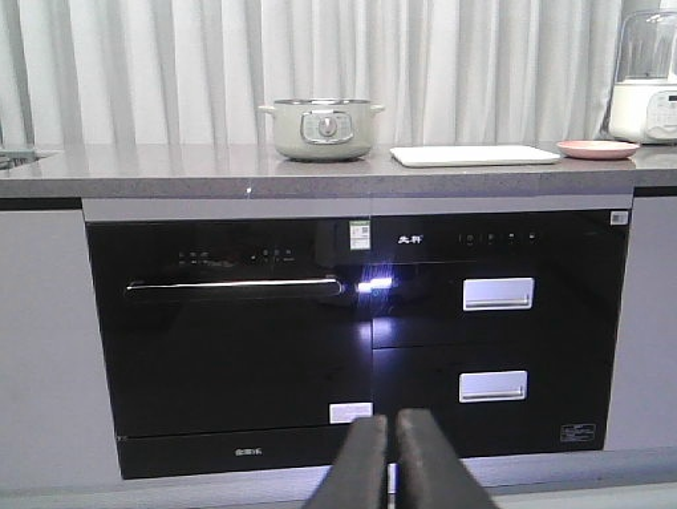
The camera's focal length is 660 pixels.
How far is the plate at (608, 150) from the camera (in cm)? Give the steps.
Real size ≈ 17.5 cm
Edge pixels: (560, 150), (636, 150)
Size in pixels = 636 − 560 = 76 px
Distance = focal length × real size ÷ size in pixels = 660 × 17.5 ÷ 76 = 152.0 cm
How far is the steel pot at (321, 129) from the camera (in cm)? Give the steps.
Real size ≈ 13.2 cm
Edge pixels: (321, 100), (321, 160)
Size in pixels = 160 − 100 = 60 px
Distance = focal length × real size ÷ size in pixels = 660 × 13.2 ÷ 60 = 145.2 cm
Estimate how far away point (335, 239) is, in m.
1.419
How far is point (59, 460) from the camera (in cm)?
150.0
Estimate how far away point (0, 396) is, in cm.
143.2
